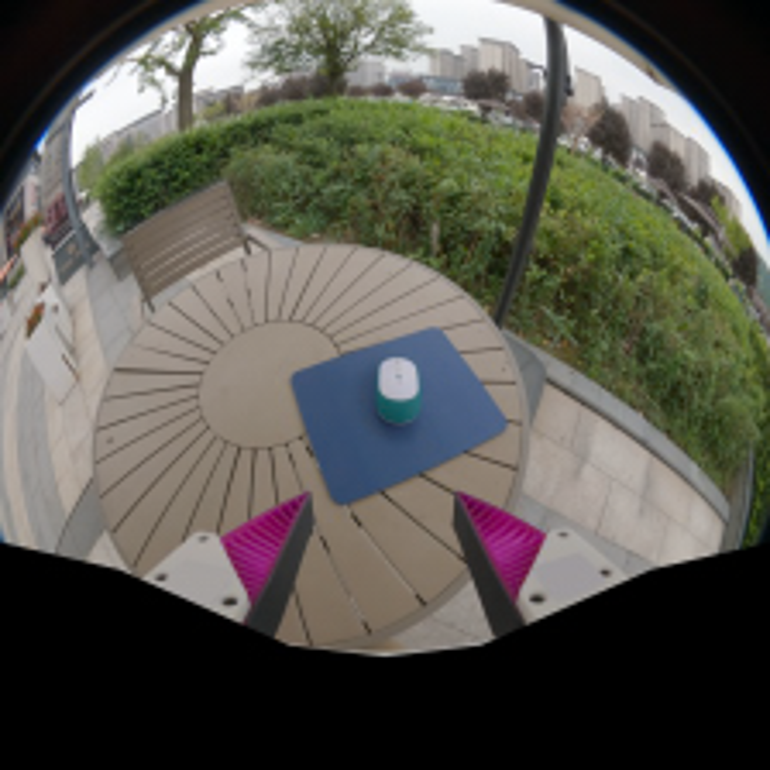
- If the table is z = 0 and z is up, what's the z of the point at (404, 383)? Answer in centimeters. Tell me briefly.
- Its height is 4.2 cm.
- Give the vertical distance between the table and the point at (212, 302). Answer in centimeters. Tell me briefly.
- Its height is 0.0 cm.
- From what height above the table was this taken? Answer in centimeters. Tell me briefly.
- It's 35.9 cm up.
